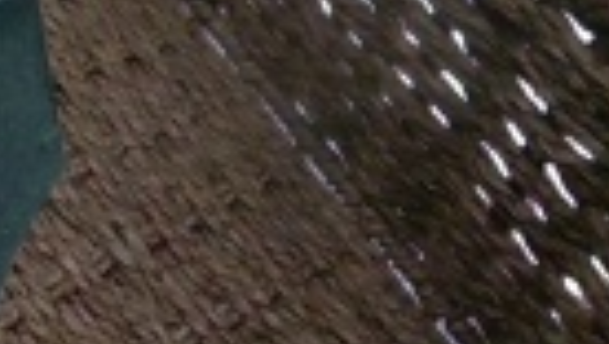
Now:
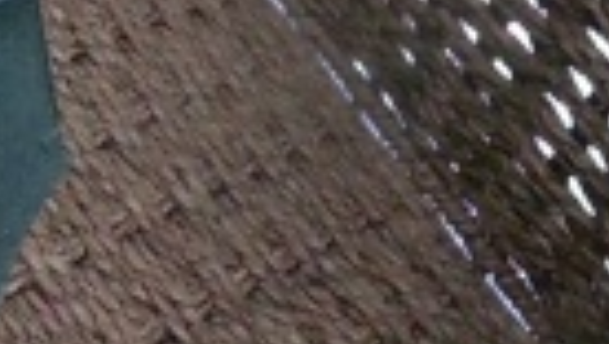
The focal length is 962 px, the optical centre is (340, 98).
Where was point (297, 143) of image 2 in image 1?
[239, 192]
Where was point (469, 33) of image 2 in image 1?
[404, 80]
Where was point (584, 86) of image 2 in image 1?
[517, 136]
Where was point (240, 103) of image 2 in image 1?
[179, 152]
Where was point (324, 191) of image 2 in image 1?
[268, 242]
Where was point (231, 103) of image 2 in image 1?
[170, 153]
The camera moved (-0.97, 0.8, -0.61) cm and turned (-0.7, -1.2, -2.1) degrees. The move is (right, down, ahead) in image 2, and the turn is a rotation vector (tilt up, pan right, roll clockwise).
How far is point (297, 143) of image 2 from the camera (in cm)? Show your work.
In image 1: (239, 192)
Lens distortion: small
Corrected for the turn = (239, 192) rotated by (0.7, 1.2, 2.1) degrees = (256, 177)
Shift in x = 256 - 297 = -41 px
Pixels from centre = 256 - 340 = -84 px
Depth = (focal length * move right - pixels from centre * move ahead) / shift = (962 * (-0.97) - (-84) * (-0.61)) / (-41) = (-933.14 - 51.24) / (-41) = -984.38 / (-41) = 24.0 cm
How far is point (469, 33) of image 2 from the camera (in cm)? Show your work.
In image 1: (404, 80)
Lens distortion: small
Corrected for the turn = (404, 80) rotated by (0.7, 1.2, 2.1) degrees = (425, 71)
Shift in x = 425 - 469 = -44 px
Pixels from centre = 425 - 340 = 85 px
Depth = (focal length * move right - pixels from centre * move ahead) / shift = (962 * (-0.97) - 85 * (-0.61)) / (-44) = (-933.14 - (-51.85)) / (-44) = -881.29 / (-44) = 20.0 cm
